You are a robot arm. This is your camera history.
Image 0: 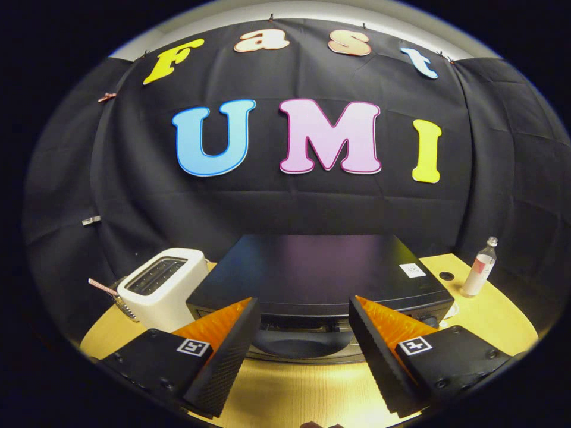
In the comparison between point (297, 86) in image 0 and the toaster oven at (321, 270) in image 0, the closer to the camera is the toaster oven at (321, 270) in image 0.
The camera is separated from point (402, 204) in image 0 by 0.681 m.
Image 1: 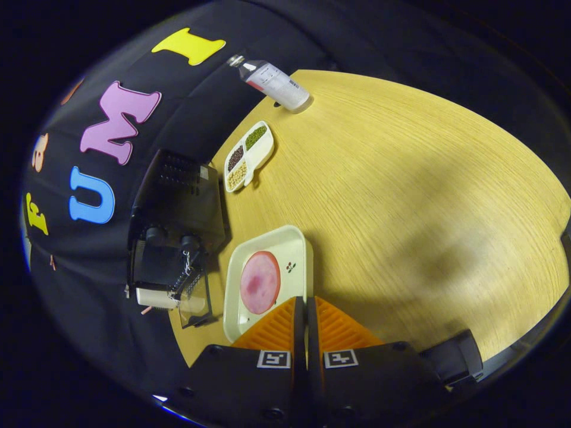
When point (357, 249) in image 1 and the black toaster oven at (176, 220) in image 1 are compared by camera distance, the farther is the black toaster oven at (176, 220) in image 1.
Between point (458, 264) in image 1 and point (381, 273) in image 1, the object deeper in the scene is point (381, 273) in image 1.
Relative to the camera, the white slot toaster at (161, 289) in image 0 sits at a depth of 0.245 m.
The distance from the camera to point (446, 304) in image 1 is 0.102 m.
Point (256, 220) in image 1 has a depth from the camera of 0.323 m.
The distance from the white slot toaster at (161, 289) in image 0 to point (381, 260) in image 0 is 0.356 m.
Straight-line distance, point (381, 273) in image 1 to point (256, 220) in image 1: 0.222 m.
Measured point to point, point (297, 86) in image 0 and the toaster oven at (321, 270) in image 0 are 0.702 m apart.
